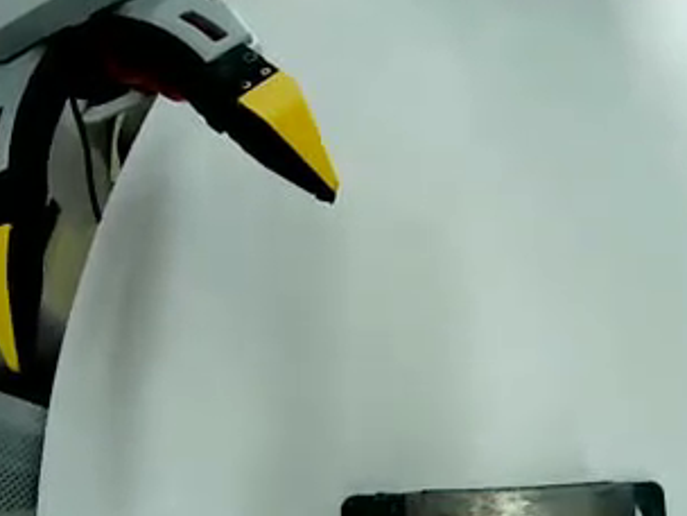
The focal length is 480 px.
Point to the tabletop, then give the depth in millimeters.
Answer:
(572, 193), 249 millimeters

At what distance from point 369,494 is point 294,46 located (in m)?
0.344

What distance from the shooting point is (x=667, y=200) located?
0.236 meters

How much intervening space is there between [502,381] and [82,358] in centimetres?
23.5

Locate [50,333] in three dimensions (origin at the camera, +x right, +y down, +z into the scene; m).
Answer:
(-0.267, 0.053, 0.374)

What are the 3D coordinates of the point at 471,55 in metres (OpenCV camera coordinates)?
(0.089, -0.157, 0.333)

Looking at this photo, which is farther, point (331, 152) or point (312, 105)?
point (312, 105)

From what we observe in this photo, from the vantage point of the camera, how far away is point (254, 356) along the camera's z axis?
230 millimetres

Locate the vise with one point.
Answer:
[509, 512]

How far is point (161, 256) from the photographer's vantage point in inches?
10.97

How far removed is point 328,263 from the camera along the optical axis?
250 mm

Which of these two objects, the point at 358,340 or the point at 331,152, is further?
the point at 331,152

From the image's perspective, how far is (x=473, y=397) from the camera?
0.198 metres

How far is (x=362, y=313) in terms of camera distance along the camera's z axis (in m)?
0.231

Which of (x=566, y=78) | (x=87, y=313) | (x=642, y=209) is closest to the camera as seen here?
(x=642, y=209)

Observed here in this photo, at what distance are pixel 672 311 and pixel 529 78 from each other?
194 mm

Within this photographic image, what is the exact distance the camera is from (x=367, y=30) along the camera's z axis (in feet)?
1.228

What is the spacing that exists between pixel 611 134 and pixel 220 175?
25.2cm

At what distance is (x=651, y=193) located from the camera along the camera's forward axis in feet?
0.788
